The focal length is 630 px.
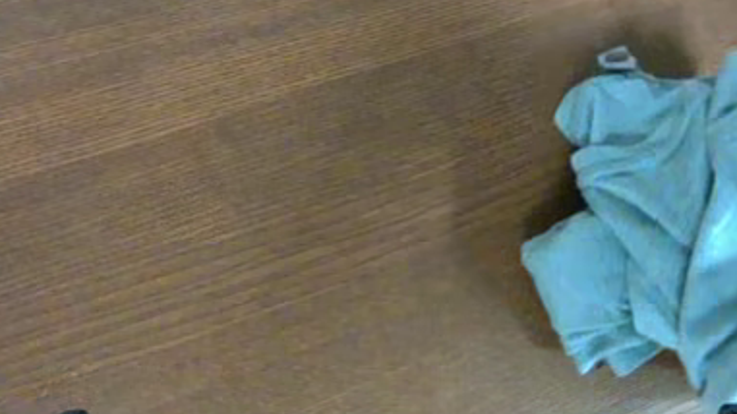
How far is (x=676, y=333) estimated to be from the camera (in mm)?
283

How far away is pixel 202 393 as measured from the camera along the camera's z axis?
31.6cm

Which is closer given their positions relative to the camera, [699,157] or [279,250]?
[699,157]

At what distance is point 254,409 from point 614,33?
29.3cm

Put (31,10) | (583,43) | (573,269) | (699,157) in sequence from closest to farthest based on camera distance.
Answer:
(699,157), (573,269), (31,10), (583,43)

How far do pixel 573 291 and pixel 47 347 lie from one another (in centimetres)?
26.0

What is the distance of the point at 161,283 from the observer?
321mm

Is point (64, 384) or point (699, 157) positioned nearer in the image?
point (699, 157)

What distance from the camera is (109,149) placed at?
0.33m

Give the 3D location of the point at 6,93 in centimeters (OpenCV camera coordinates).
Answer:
(-18.0, -5.6, 32.5)

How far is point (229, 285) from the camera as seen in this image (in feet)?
1.06

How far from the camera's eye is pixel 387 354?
32.8 centimetres

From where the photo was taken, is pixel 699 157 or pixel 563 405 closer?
pixel 699 157

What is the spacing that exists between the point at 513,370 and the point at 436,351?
4.4cm

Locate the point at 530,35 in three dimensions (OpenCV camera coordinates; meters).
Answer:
(0.095, -0.099, 0.361)

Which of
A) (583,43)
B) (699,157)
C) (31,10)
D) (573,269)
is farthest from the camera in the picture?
(583,43)

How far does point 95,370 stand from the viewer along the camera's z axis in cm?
31.3

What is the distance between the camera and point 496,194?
1.136 feet

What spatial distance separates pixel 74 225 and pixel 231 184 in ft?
0.26

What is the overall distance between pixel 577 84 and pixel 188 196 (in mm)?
226

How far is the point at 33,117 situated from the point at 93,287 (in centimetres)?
9.1

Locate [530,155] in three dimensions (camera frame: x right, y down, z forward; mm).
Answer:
(92, -29, 351)

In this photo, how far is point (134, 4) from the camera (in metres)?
0.34
